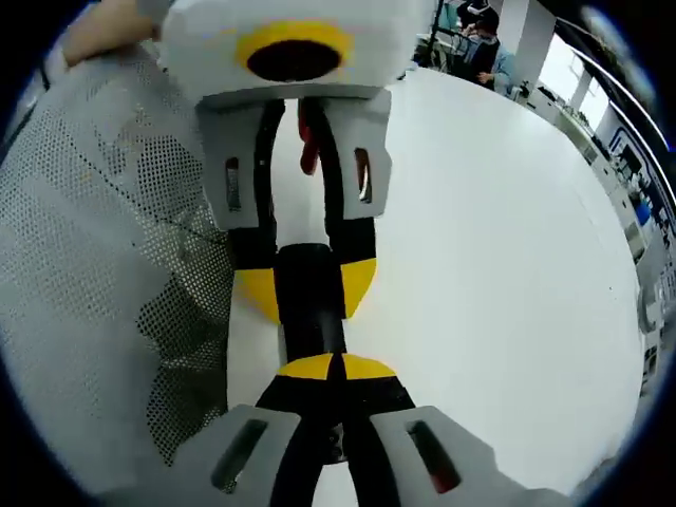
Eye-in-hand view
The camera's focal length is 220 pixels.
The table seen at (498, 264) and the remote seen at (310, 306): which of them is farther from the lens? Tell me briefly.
The table is the more distant one.
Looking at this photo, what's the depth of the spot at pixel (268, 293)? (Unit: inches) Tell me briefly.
The spot at pixel (268, 293) sits about 4.8 in away.
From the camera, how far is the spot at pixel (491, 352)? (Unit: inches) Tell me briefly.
Looks like 5.4 in.
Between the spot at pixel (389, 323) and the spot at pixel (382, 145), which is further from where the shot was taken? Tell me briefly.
The more distant is the spot at pixel (389, 323).
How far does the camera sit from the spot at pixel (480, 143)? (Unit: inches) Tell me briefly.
About 10.6 in.
